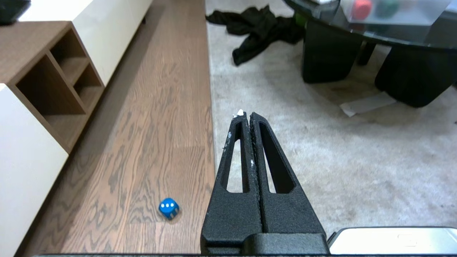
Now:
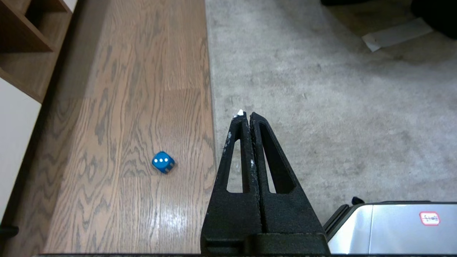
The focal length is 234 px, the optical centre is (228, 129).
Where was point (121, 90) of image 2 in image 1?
[136, 146]
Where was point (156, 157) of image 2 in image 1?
[163, 202]
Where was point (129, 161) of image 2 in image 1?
[137, 209]
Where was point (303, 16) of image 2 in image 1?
[290, 90]
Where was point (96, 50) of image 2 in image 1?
[118, 115]
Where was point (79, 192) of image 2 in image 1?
[85, 237]
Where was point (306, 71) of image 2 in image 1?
[295, 132]
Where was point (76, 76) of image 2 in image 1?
[98, 136]
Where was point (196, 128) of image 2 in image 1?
[200, 179]
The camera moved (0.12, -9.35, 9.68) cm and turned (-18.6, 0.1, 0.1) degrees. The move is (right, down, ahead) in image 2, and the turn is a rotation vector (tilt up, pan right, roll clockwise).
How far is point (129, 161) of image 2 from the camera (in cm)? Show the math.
In image 1: (137, 209)
Lens distortion: small
Corrected for the turn = (137, 209) rotated by (18.6, -0.1, -0.1) degrees = (142, 130)
Shift in y = 130 - 161 = -31 px
Pixels from centre = 130 - 129 = 1 px
Depth = (focal length * move down - pixels from centre * move ahead) / shift = (234 * (-9.35) - 1 * 9.68) / (-31) = (-2187.9 - 9.68) / (-31) = -2197.58 / (-31) = 70.9 cm
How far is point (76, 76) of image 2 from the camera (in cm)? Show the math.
In image 1: (98, 136)
Lens distortion: small
Corrected for the turn = (98, 136) rotated by (18.6, -0.1, -0.1) degrees = (92, 58)
Shift in y = 58 - 76 = -18 px
Pixels from centre = 58 - 129 = -71 px
Depth = (focal length * move down - pixels from centre * move ahead) / shift = (234 * (-9.35) - (-71) * 9.68) / (-18) = (-2187.9 - (-687.28)) / (-18) = -1500.62 / (-18) = 83.4 cm
